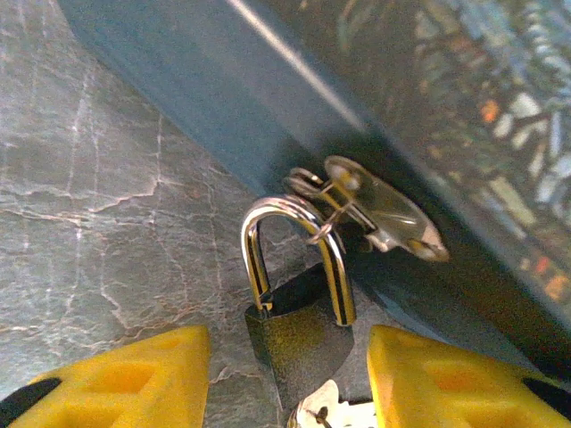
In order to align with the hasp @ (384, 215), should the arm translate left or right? right
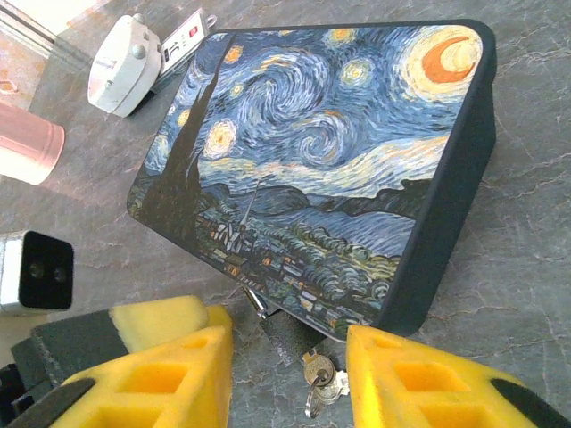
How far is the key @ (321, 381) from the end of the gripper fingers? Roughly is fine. 11 cm
